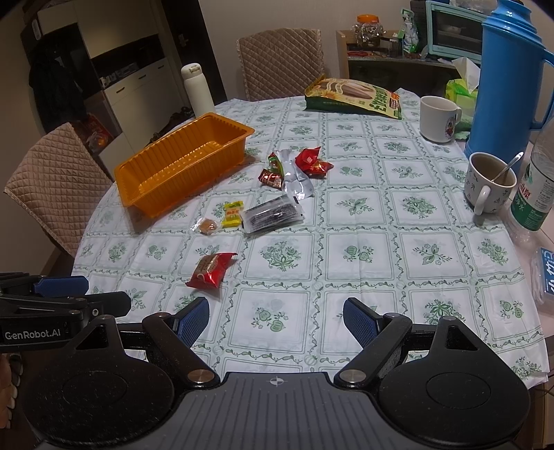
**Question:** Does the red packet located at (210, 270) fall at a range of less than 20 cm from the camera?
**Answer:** no

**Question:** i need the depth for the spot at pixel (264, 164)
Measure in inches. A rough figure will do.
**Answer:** about 19 in

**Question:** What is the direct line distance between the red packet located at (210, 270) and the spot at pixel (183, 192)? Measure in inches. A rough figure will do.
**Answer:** about 9 in

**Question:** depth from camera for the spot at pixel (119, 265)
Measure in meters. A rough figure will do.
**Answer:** about 0.38 m

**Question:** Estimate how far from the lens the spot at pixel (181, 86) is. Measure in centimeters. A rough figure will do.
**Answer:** about 275 cm

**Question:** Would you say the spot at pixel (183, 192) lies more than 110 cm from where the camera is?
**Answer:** no

